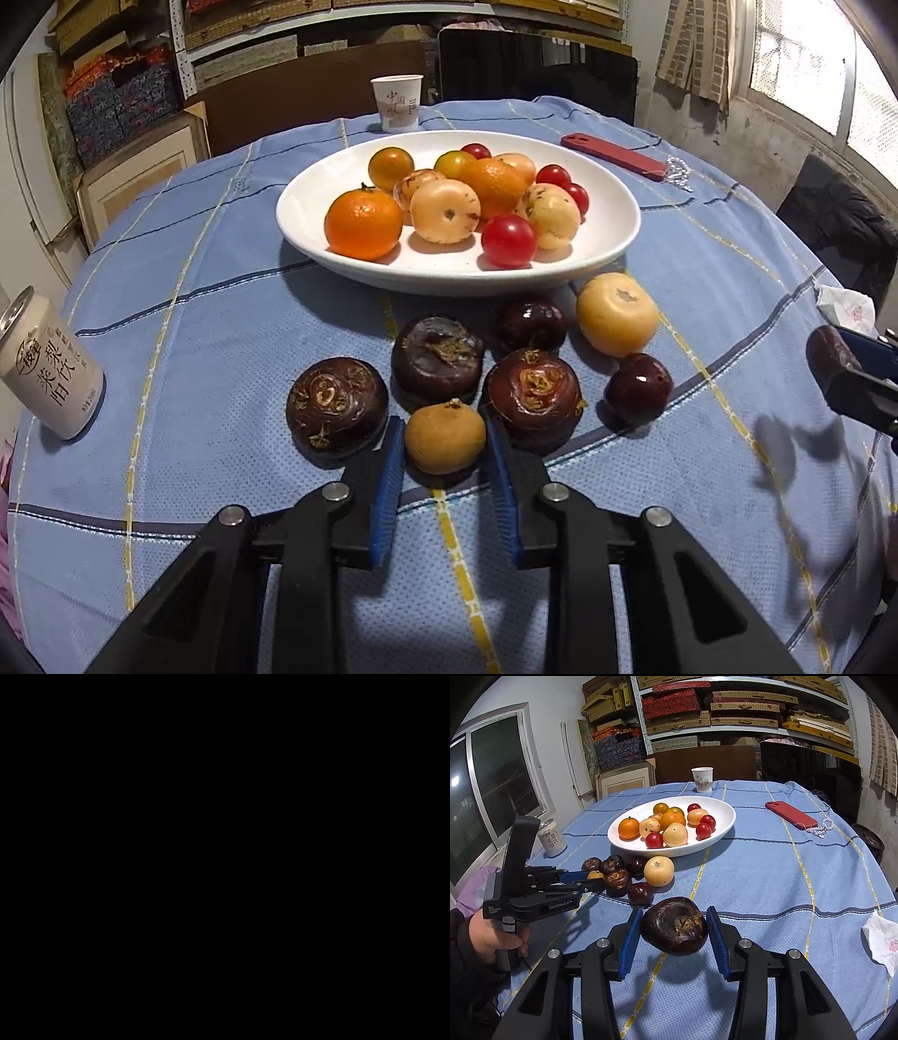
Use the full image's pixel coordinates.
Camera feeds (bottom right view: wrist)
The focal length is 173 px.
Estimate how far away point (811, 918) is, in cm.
13.8
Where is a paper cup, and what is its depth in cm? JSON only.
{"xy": [702, 780], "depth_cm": 50.5}
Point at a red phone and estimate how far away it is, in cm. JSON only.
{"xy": [790, 815], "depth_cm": 32.9}
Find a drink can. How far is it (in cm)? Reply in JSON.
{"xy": [552, 838], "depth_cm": 35.1}
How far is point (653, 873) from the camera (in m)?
0.220
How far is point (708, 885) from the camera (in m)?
0.224
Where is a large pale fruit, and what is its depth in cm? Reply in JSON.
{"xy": [659, 871], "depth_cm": 21.9}
